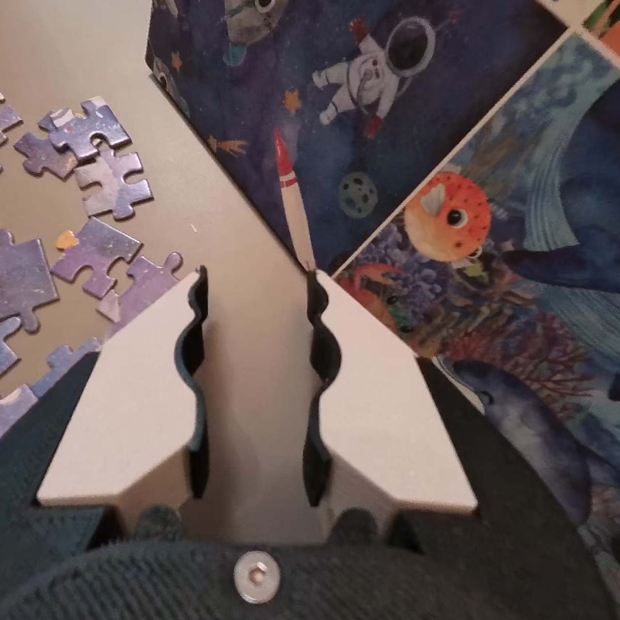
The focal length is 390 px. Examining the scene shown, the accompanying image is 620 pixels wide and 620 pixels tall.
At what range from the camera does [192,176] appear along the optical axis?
182mm

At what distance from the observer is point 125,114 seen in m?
0.185

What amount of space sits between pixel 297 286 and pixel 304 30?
0.095 m

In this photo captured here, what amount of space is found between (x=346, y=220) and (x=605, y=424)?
99 millimetres

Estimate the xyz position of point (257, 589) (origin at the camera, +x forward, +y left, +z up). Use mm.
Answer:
(53, 8, -38)

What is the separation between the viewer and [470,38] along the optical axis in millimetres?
103

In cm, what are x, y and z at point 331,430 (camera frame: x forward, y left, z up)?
(7.6, -0.3, -2.3)

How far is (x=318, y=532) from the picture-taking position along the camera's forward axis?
5.88 inches

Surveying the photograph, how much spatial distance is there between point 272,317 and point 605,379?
111 mm

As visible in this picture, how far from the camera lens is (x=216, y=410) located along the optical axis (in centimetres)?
15.4

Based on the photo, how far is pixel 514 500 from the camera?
0.068 m

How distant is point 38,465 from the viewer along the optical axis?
6.1cm

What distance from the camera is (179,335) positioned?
9.4cm

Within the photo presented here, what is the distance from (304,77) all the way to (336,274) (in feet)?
0.238

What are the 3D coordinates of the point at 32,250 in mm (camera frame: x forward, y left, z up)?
(156, 124, 27)

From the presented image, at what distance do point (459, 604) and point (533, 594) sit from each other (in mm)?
13

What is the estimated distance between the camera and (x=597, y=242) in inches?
4.13
